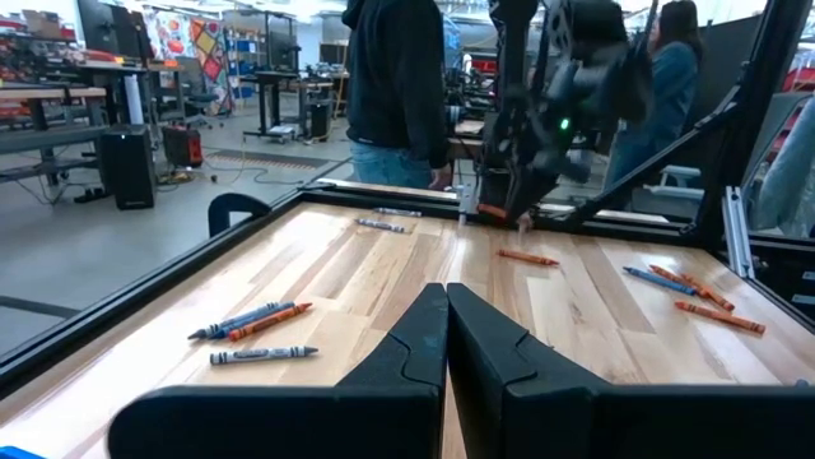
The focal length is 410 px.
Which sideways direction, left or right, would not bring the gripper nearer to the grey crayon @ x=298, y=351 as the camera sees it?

right

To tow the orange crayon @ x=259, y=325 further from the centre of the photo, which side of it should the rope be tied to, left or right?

left

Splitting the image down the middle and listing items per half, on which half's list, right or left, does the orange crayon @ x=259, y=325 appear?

left

